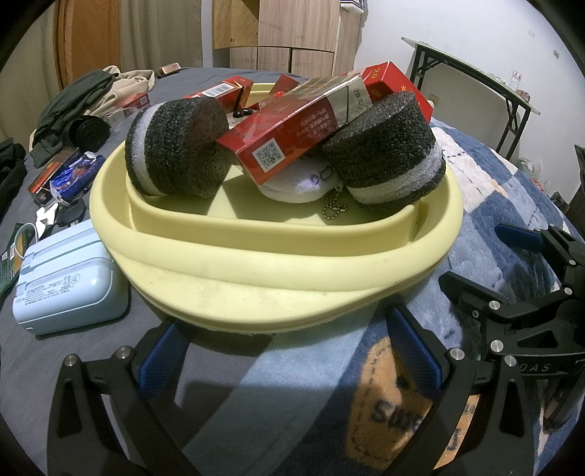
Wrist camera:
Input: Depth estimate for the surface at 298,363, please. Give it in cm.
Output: approximately 9.0 centimeters
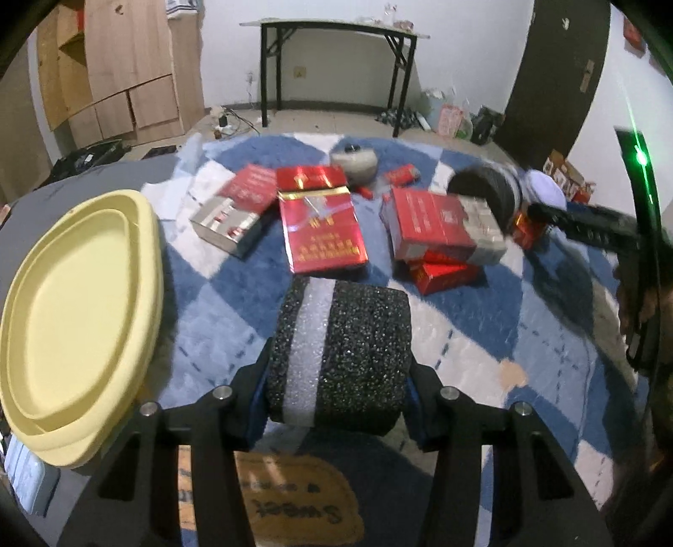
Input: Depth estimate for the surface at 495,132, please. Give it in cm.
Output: approximately 168.2 centimeters
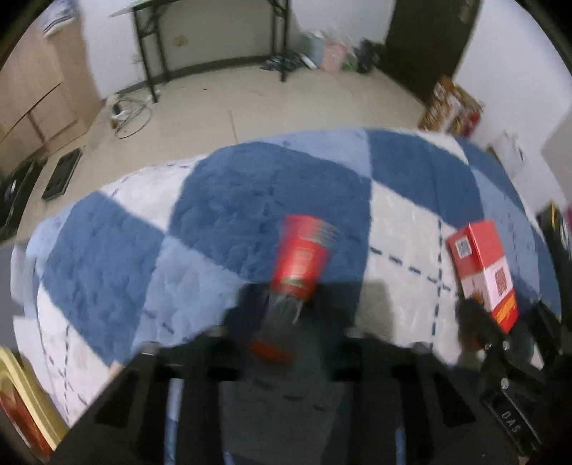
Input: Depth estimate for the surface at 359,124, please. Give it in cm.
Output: approximately 99.6 centimeters
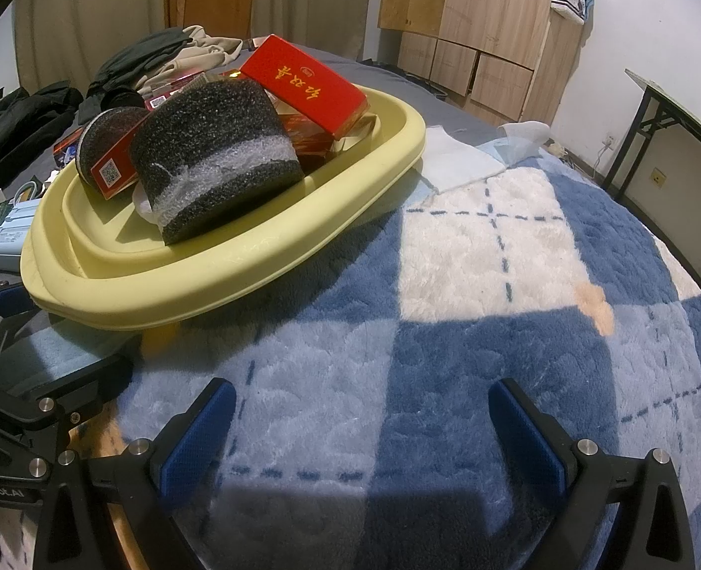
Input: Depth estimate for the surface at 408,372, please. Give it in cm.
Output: approximately 11.2 centimeters
